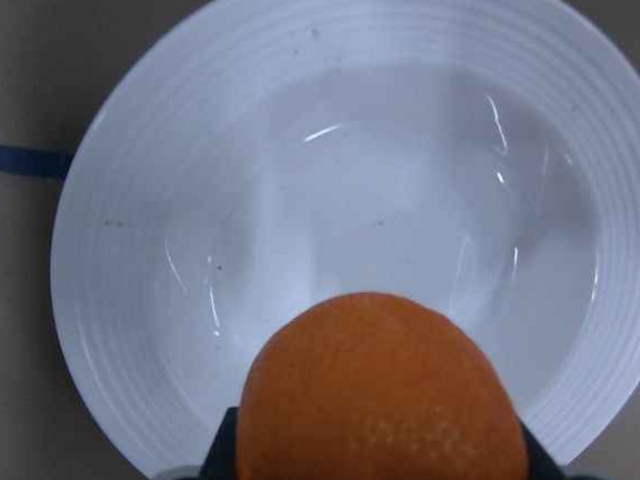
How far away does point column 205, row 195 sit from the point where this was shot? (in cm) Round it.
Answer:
17 centimetres
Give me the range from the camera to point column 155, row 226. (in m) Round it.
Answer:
0.17 metres
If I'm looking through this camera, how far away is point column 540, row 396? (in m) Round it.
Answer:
0.21 metres
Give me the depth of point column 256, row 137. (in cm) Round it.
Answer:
17 centimetres
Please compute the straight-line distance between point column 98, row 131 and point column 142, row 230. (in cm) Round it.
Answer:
3 centimetres
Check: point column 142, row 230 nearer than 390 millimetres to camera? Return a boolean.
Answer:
True
